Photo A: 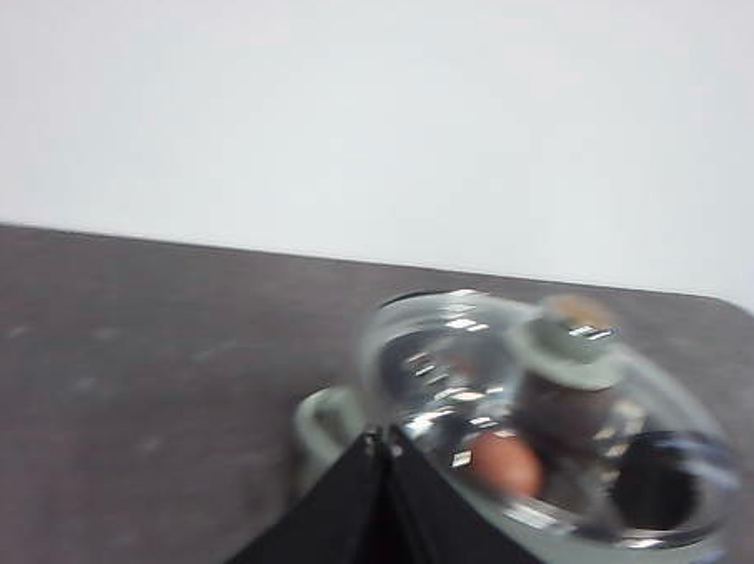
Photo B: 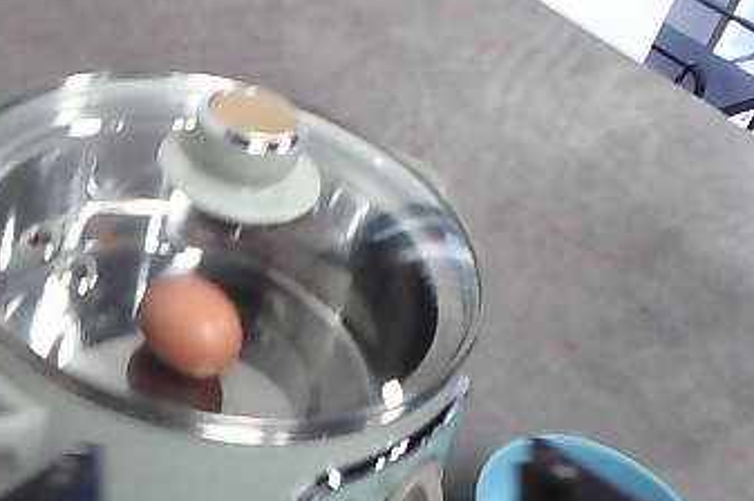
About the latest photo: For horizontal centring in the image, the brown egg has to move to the right.
